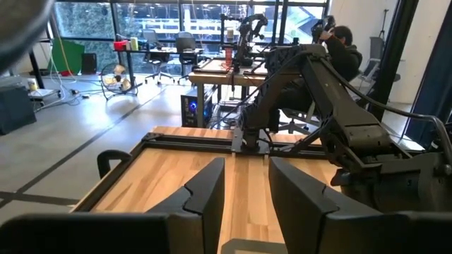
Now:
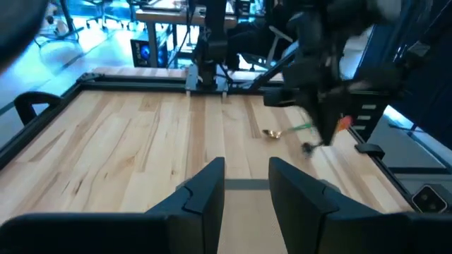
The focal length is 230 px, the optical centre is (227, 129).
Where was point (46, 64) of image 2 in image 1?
[110, 115]
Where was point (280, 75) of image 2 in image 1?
[318, 140]
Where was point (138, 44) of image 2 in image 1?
[186, 99]
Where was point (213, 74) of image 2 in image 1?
[256, 138]
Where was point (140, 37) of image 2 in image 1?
[189, 92]
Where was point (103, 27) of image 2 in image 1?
[158, 82]
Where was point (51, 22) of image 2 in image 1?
[118, 80]
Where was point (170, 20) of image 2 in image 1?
[217, 81]
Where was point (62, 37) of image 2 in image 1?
[125, 91]
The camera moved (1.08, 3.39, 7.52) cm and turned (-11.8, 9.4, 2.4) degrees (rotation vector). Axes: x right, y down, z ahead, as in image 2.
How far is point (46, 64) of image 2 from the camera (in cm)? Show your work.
Match in image 1: (110, 115)
Lens distortion: small
Without the rotation = (110, 115) rotated by (11.8, -9.4, -2.4) degrees = (51, 68)
Disparity in x = 51 − 46 = 5 px, too small to triangulate
Depth by eye ≈ 296.1 cm
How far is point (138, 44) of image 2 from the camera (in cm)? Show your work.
Match in image 1: (186, 99)
Lens distortion: small
Without the rotation = (186, 99) rotated by (11.8, -9.4, -2.4) degrees = (140, 49)
Disparity in y = 49 − 44 = 5 px, too small to triangulate
Depth by eye ≈ 241.1 cm
